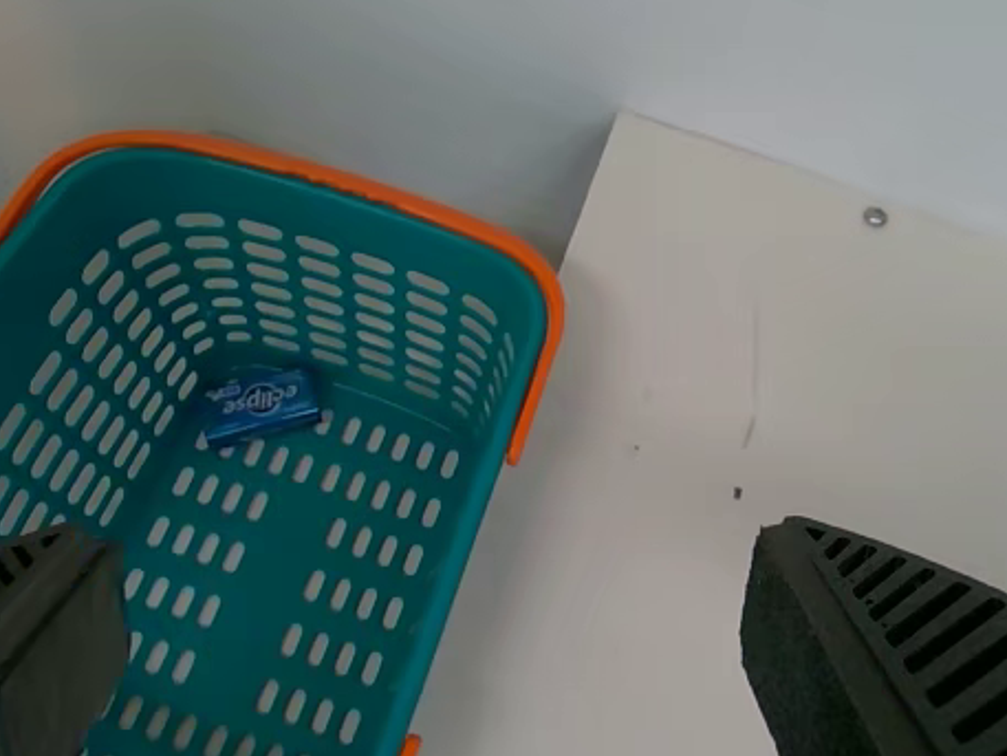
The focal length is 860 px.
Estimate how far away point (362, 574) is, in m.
0.566
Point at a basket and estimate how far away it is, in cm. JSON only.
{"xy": [527, 360], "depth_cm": 40.0}
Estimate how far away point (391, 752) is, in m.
0.329
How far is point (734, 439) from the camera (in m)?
0.463
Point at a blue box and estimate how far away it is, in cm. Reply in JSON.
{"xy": [261, 406], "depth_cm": 58.1}
